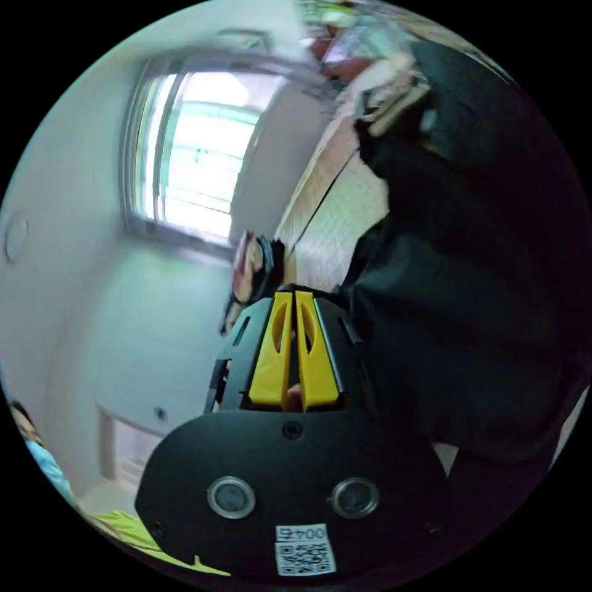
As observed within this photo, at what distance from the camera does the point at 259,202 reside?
82.78 inches

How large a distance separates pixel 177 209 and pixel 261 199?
1552 mm

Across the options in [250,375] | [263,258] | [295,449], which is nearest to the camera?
[295,449]

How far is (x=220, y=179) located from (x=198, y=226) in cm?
94.8

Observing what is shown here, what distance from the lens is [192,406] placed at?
5.128 ft

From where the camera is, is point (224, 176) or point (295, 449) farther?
point (224, 176)

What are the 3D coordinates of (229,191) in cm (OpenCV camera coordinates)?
(-97.6, -159.2, 207.5)

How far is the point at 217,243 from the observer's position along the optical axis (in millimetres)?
2588

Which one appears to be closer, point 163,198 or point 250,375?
point 250,375

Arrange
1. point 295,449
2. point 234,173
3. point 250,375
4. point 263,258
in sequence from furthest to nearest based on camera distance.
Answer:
point 234,173, point 263,258, point 250,375, point 295,449

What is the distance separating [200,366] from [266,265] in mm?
1622

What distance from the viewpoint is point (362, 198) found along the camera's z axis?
448mm

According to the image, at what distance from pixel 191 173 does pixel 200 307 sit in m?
1.964

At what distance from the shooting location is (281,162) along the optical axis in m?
1.670

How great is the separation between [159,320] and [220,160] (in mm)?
2278

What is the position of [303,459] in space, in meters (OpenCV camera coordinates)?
(0.002, 0.045, 0.038)

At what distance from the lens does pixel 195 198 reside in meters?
2.139

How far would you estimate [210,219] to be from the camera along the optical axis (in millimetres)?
2432

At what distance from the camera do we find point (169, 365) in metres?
1.690

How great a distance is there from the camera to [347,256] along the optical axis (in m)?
0.464

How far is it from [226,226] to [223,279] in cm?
88.4

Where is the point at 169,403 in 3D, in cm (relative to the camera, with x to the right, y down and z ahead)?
(-148.1, 115.5, 146.5)
